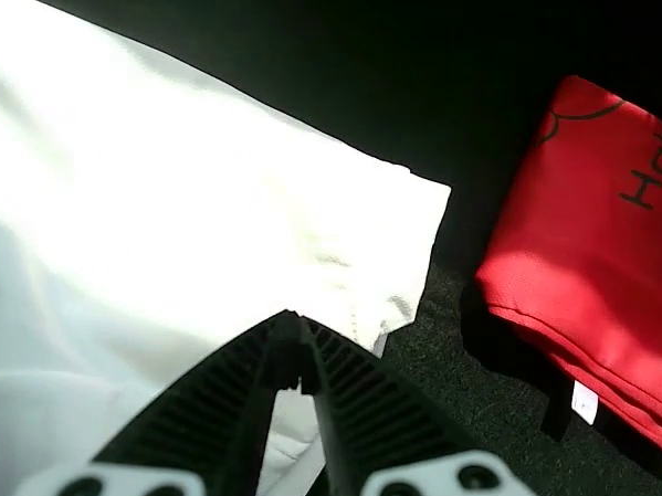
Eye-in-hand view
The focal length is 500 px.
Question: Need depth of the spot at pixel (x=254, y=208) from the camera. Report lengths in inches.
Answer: 8.3 inches

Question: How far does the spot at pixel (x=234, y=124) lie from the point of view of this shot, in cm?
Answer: 22.1 centimeters

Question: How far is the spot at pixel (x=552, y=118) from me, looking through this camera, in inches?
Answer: 10.1 inches

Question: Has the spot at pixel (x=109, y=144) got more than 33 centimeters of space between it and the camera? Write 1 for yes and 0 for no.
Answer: 0

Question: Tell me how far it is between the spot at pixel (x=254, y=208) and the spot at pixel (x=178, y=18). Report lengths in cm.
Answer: 9.5 centimeters

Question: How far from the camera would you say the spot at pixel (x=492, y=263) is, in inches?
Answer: 9.1 inches

